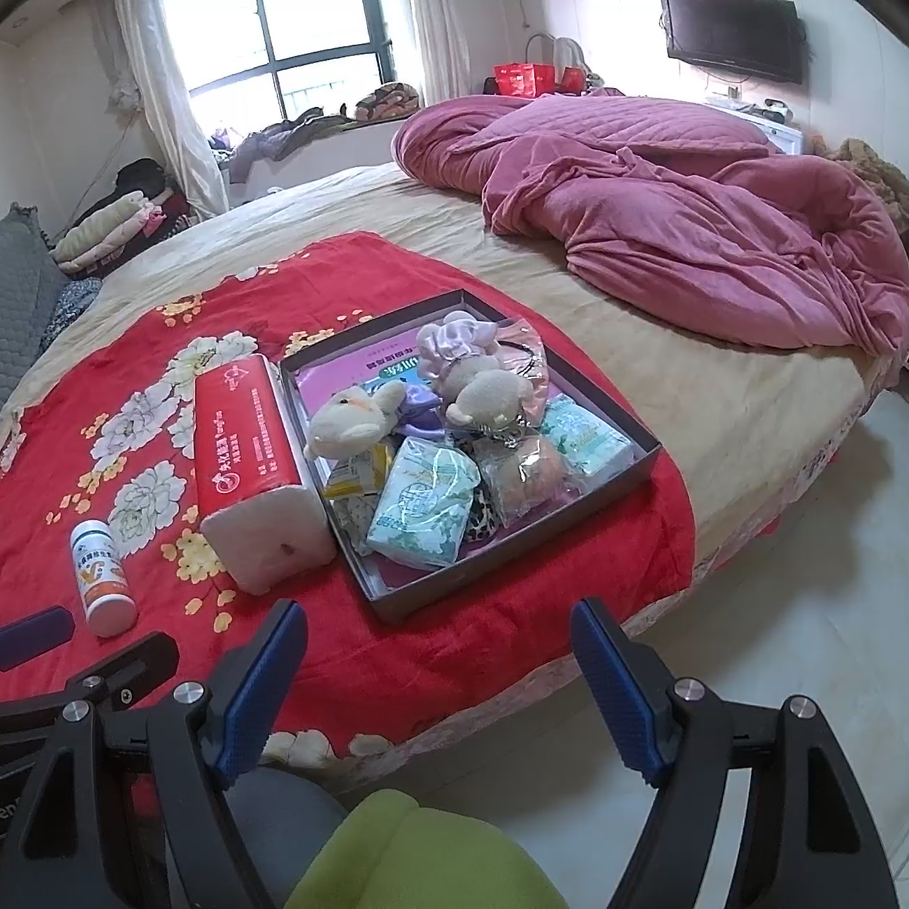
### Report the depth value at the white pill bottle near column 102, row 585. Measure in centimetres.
26.0 centimetres

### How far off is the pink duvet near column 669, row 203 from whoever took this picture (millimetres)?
386 millimetres

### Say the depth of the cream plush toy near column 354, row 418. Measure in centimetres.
24.5 centimetres

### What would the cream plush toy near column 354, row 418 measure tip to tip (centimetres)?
6.2 centimetres

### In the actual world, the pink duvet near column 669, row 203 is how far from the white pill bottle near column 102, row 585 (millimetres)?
712 millimetres

